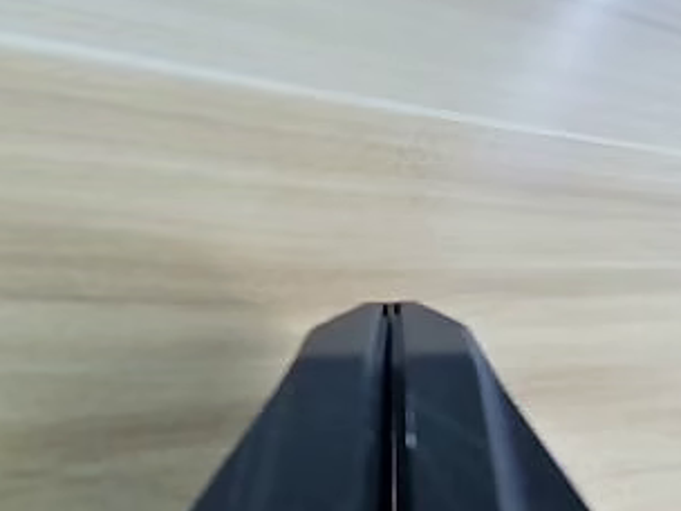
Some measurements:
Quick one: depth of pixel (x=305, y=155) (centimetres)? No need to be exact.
About 15 cm
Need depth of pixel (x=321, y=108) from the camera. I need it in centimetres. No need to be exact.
About 16 cm
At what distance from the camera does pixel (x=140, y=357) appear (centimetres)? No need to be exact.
About 10 cm
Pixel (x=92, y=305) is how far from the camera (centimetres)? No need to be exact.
About 11 cm
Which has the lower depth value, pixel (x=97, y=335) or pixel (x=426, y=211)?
Pixel (x=97, y=335)
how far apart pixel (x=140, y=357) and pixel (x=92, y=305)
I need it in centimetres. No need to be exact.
About 1 cm
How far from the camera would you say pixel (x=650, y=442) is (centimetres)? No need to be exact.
About 14 cm
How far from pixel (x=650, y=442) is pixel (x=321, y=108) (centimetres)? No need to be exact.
About 10 cm
